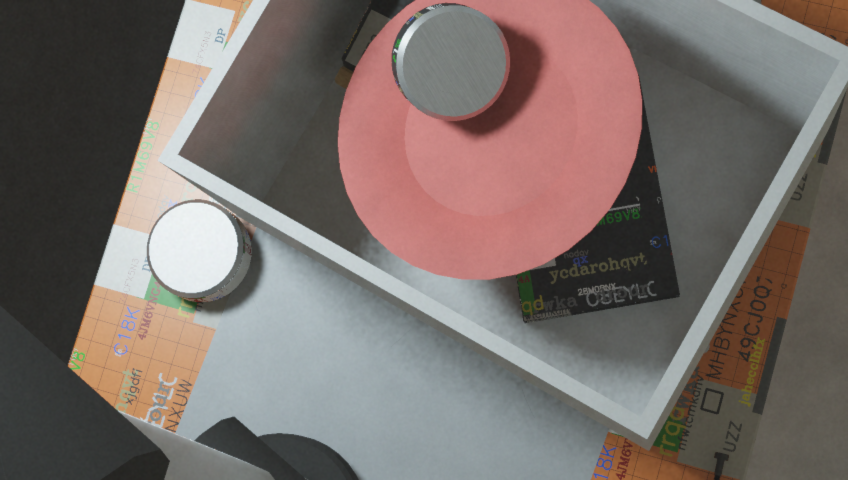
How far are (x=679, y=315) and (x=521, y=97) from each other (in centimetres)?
23.6

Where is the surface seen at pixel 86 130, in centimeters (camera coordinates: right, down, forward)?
(-39.1, -12.7, 173.1)

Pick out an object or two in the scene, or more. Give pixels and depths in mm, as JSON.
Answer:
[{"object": "can", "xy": [450, 61], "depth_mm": 1092}]

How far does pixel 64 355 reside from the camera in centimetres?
183.5

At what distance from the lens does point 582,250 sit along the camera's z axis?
4.019 feet

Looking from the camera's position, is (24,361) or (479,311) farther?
(479,311)

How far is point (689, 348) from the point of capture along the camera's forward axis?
0.998 meters

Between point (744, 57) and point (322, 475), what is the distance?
18.44 inches

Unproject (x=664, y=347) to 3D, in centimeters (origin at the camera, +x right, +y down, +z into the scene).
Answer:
(19.6, 8.8, 121.6)

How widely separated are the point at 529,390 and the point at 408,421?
4.09 inches

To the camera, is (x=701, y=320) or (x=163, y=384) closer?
(x=701, y=320)

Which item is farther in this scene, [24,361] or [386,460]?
[386,460]

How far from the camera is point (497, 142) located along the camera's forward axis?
3.686 feet

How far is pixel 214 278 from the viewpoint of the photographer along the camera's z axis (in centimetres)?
125.1

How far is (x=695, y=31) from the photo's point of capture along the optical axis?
1.128m

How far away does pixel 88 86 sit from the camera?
170.6 cm

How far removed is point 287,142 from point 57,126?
1.588 ft

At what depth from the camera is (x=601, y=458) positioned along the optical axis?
1.211m
